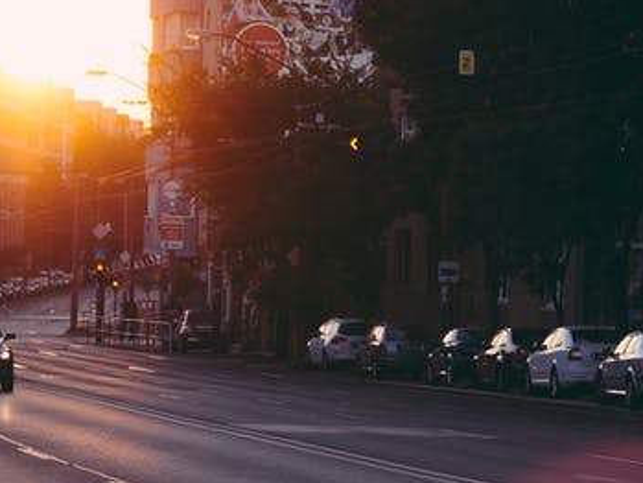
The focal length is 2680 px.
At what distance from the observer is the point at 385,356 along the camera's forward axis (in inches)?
2636

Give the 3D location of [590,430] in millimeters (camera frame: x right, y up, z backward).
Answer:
(3932, -2761, -39143)

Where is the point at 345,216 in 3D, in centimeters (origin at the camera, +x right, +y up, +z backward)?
(70, 72, -7819)

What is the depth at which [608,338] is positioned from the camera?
175 ft

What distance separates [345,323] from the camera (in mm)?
73846

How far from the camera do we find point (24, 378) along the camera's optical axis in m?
55.8

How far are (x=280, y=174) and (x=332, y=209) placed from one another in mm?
1831

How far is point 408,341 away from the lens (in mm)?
66780

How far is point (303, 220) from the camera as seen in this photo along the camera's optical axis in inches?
3078

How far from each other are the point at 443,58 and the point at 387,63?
234 centimetres

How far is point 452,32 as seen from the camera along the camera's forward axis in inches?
2331

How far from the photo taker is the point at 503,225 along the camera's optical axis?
2195 inches

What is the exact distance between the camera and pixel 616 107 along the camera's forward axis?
52.4 m

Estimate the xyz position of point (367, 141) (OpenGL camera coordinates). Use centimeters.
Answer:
(127, 276, -7388)

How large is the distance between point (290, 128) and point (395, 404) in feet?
107
